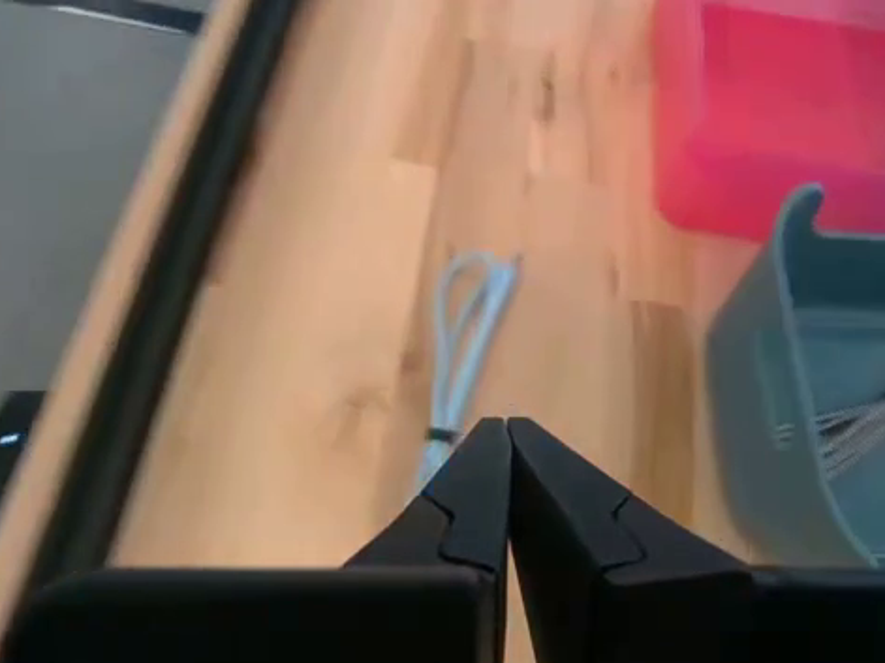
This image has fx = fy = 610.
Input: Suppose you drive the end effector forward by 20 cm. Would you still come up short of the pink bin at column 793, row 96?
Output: yep
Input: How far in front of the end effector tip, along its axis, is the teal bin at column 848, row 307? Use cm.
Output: That'd be 18.3 cm.
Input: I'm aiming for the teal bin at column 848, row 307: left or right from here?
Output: I'm going with right.
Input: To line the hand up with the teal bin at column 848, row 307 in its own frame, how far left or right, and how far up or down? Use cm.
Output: It's 17.9 cm right and 2.6 cm down.
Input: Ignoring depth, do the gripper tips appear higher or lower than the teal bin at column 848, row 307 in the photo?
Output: In the photo, the gripper tips appear lower than the teal bin at column 848, row 307.
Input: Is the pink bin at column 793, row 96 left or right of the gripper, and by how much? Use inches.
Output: Approximately 7.2 in right.
